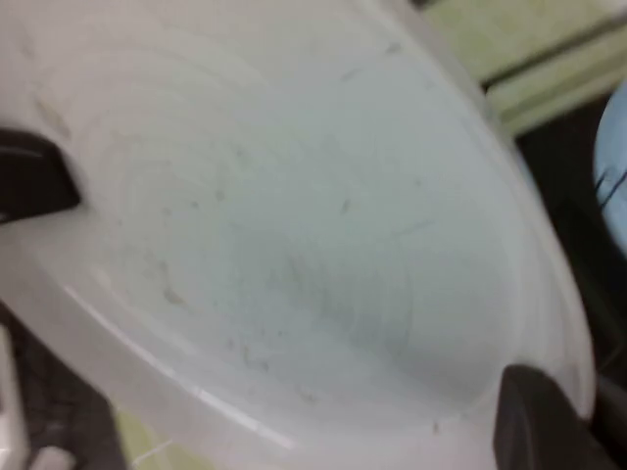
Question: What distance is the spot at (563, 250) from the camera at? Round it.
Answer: 20 inches

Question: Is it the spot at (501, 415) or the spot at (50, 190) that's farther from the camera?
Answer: the spot at (50, 190)

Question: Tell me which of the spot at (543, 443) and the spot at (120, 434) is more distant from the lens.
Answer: the spot at (120, 434)

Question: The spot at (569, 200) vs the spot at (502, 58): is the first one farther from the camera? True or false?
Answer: false

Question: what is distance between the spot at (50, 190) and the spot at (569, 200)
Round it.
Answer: 18 inches

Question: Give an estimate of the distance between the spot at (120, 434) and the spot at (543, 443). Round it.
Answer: 18 inches

